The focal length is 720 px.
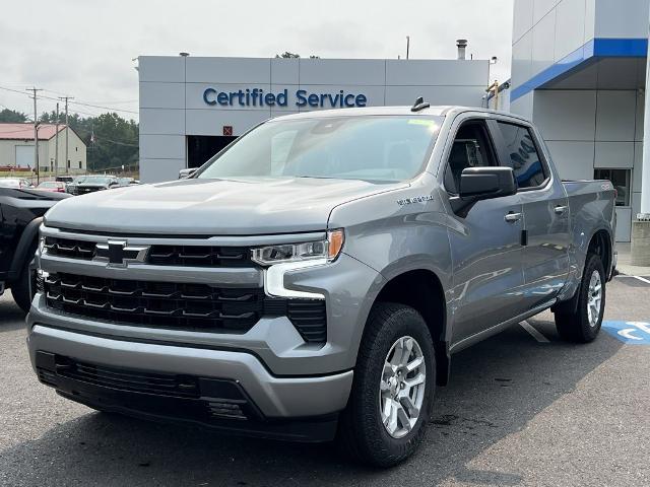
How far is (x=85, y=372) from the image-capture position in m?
3.49

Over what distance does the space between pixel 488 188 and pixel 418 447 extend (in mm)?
1539

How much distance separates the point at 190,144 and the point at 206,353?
25.9 m

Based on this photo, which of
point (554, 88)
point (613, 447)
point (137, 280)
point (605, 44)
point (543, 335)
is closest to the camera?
point (137, 280)

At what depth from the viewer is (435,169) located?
171 inches

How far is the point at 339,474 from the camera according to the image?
147 inches

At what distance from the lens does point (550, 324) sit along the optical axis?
7922 millimetres

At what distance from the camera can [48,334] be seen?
3.60 meters

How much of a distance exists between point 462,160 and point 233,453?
2.39m

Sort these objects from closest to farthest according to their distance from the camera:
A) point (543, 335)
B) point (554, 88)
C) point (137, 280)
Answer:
point (137, 280) < point (543, 335) < point (554, 88)

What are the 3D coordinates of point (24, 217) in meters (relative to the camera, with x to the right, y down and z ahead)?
(-3.16, -0.27, 7.62)

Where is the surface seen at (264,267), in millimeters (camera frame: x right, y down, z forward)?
(-269, 106, 3217)

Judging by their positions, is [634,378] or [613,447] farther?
[634,378]

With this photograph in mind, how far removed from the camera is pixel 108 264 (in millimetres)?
3420

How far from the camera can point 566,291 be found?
618cm

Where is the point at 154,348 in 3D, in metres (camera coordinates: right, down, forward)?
(-0.76, 0.47, 3.25)

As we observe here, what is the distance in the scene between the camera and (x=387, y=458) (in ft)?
12.1

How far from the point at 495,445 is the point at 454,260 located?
1.10 metres

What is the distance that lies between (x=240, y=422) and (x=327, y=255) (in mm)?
851

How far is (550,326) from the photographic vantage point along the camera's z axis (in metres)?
7.81

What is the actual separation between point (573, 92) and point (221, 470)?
18.7 meters

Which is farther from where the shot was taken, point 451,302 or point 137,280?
point 451,302

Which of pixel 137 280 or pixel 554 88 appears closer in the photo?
pixel 137 280
